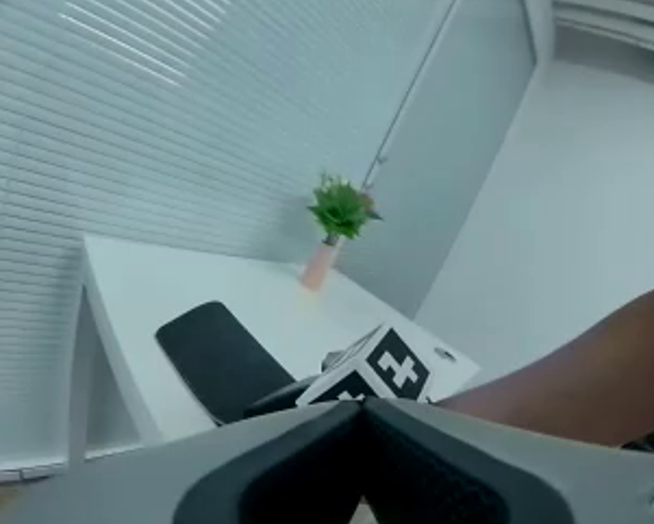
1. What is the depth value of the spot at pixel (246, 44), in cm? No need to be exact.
65 cm
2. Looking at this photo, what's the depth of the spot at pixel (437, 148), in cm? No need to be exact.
139 cm
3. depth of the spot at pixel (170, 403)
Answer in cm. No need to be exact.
35 cm
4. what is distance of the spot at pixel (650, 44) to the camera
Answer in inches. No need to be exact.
49 in
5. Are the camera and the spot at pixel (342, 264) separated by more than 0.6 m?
yes
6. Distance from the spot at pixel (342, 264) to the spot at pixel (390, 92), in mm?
672 mm
